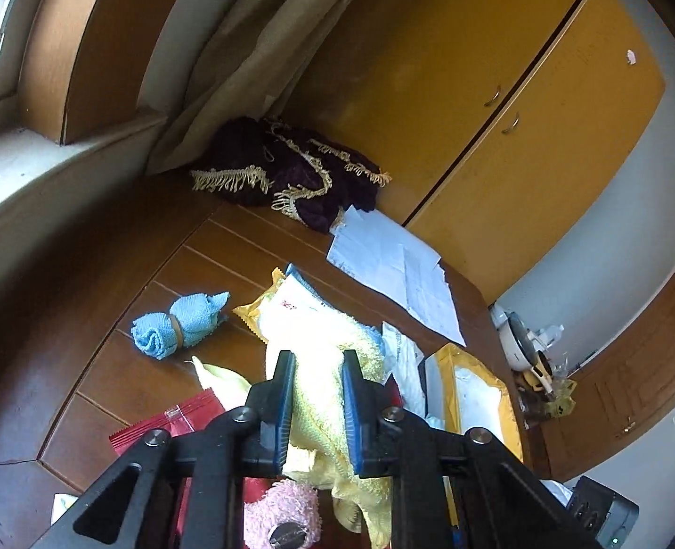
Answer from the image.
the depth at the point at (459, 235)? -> 71.7 cm.
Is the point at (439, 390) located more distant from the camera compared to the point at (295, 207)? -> No.
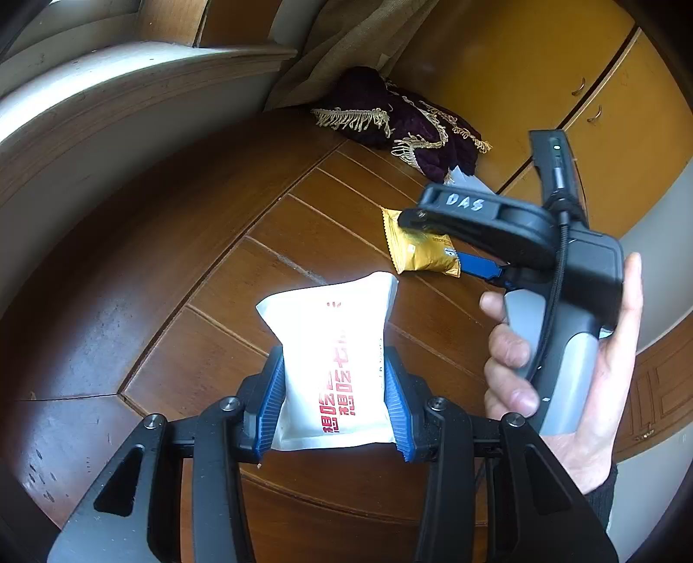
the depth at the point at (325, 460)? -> 11.8 cm.
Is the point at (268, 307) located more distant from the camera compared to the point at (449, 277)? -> No.
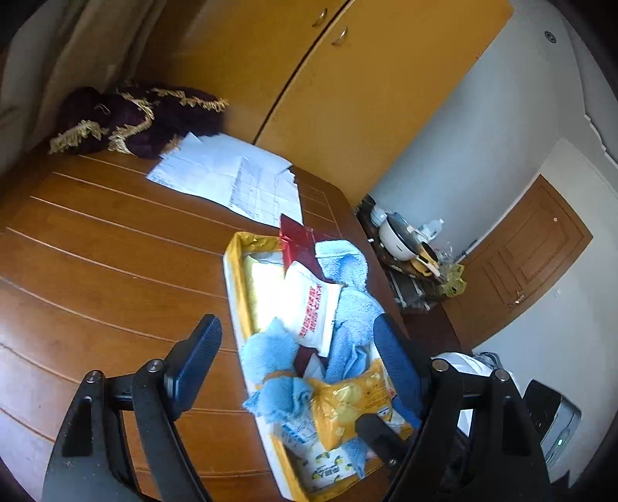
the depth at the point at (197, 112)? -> 43.3 cm.
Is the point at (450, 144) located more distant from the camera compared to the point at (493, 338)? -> No.
